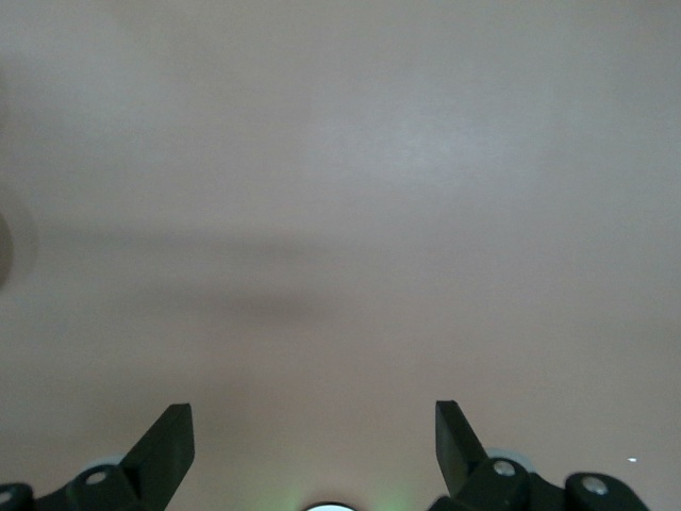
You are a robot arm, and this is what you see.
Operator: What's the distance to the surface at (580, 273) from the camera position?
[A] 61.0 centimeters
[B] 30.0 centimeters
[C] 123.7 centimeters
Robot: A
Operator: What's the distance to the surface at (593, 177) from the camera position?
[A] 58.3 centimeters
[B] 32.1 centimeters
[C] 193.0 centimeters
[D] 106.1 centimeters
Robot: A
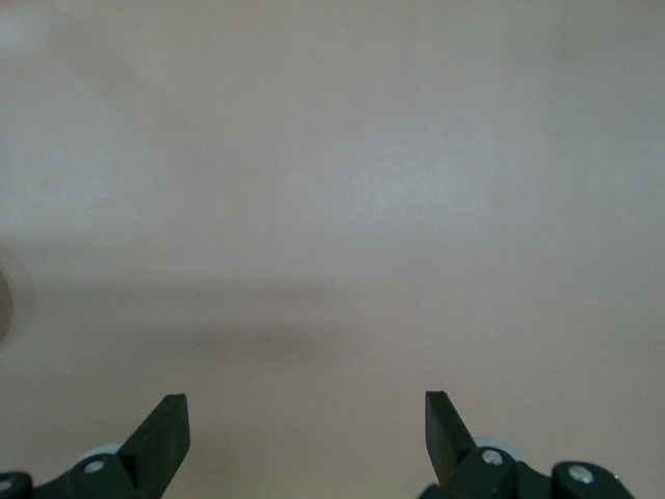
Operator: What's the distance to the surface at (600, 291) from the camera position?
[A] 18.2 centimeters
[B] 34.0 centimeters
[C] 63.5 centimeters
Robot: C
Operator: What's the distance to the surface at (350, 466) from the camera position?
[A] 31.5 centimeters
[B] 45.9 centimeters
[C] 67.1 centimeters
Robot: C
